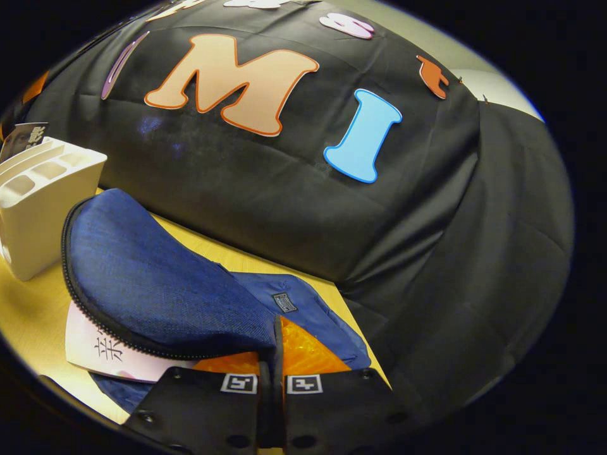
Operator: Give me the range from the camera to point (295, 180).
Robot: 49.8 cm or so.
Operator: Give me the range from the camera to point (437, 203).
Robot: 60.6 cm or so.
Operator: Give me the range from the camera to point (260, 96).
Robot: 38.8 cm or so.
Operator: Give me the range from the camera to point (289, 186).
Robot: 50.1 cm or so.
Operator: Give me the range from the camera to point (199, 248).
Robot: 44.6 cm or so.
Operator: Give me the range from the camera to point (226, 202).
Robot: 48.2 cm or so.
